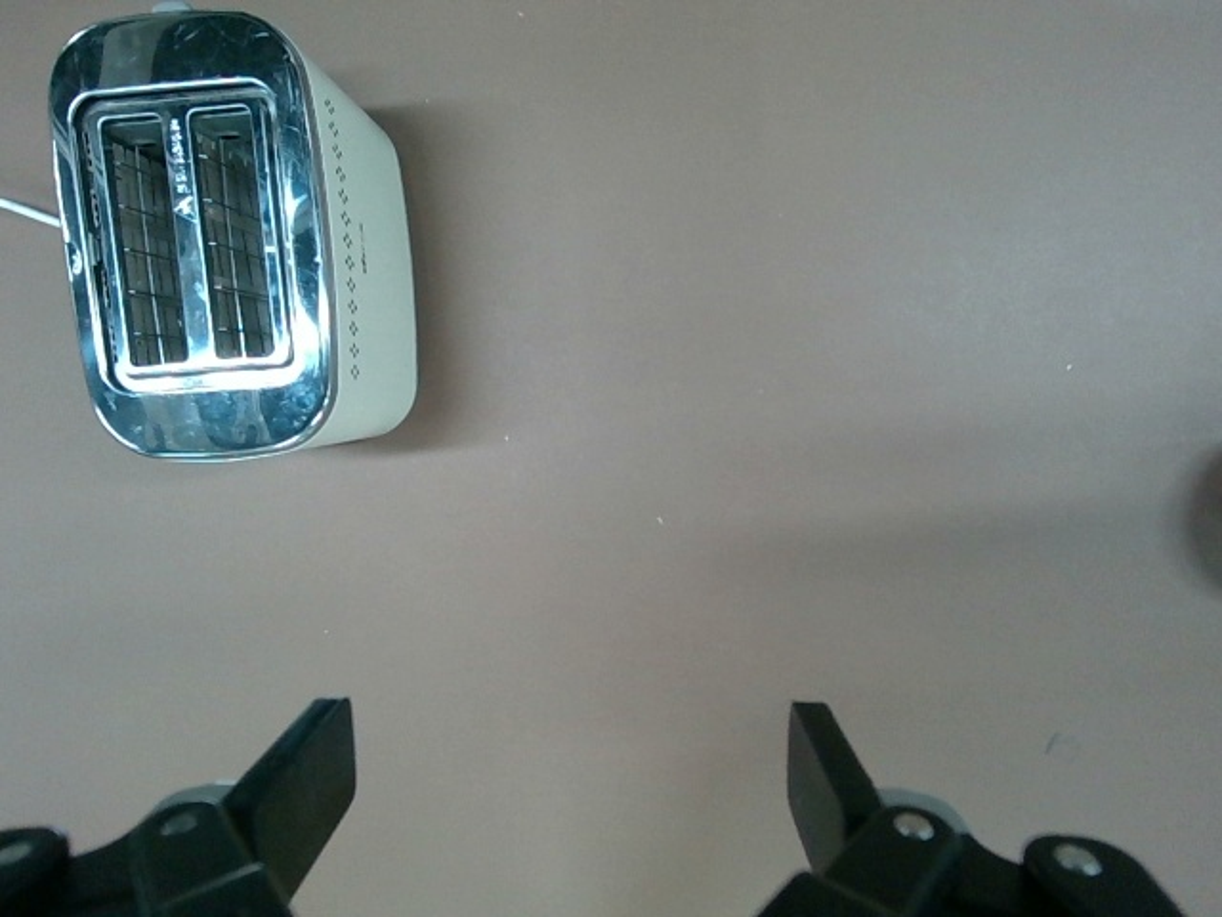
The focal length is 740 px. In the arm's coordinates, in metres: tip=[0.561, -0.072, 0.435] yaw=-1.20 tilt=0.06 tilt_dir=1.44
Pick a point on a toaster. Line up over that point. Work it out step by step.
Toaster: at (235, 211)
Going straight down, the gripper lands at: (631, 510)
Offset right in the image ≈ -0.231 m
Offset up in the image ≈ 0.204 m
Image right, in the arm's axes = (cos(yaw), sin(yaw)) = (cos(-1.20), sin(-1.20)) = (0.362, -0.932)
Image up, in the arm's axes = (-sin(yaw), cos(yaw)) = (0.932, 0.362)
Move = offset right * image right + offset up * image up = -0.231 * (0.362, -0.932) + 0.204 * (0.932, 0.362) = (0.107, 0.289) m
Goal = tip + move = (0.561, -0.072) + (0.107, 0.289) = (0.668, 0.217) m
Length of the move = sqrt(0.107^2 + 0.289^2) = 0.308 m
Lined up to begin with (within 0.02 m)? 0.308 >= 0.02, so no
